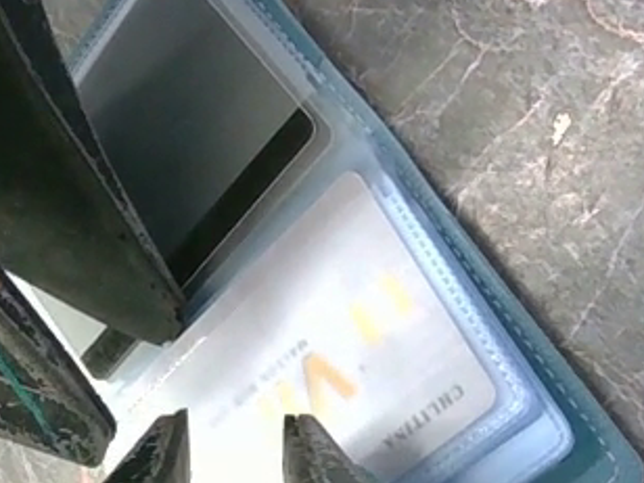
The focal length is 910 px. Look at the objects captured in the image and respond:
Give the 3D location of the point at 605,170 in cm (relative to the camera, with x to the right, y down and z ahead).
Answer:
(4.8, -1.2, 16.0)

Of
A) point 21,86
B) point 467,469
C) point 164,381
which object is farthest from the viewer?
point 164,381

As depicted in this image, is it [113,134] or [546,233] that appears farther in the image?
[113,134]

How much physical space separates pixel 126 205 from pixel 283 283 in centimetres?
3.8

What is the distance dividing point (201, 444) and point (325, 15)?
93mm

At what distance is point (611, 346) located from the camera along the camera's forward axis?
0.515 ft

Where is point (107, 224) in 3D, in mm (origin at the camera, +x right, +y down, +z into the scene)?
(-45, -3, 187)

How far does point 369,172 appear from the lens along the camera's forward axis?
174mm

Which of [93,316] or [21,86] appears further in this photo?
[93,316]

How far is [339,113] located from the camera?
183 millimetres

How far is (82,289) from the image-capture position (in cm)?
19.8

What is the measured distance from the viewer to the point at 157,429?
0.426 feet

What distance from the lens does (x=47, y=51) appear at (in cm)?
18.0

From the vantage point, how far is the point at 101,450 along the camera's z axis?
168 millimetres

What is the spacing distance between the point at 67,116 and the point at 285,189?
1.81 inches

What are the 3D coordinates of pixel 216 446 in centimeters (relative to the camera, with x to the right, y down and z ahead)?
(-2.2, 4.3, 18.4)

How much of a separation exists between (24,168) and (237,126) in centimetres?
4.5

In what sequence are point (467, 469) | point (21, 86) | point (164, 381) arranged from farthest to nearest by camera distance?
point (164, 381), point (21, 86), point (467, 469)

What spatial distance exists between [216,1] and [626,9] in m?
0.084

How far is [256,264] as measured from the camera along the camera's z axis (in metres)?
0.186

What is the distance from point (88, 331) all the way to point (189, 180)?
4.8 cm

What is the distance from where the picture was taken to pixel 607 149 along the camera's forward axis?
6.34 inches

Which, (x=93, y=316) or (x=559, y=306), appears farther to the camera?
(x=93, y=316)
